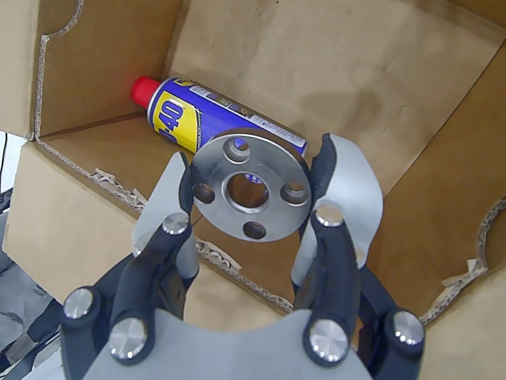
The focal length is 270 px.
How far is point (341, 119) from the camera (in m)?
0.26
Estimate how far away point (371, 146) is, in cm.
26.2
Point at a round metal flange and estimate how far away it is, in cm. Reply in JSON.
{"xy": [253, 191], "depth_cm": 13.2}
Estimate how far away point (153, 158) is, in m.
0.25
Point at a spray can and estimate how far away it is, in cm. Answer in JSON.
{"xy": [186, 112], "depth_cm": 25.4}
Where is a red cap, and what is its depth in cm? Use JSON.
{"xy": [144, 87], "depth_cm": 28.3}
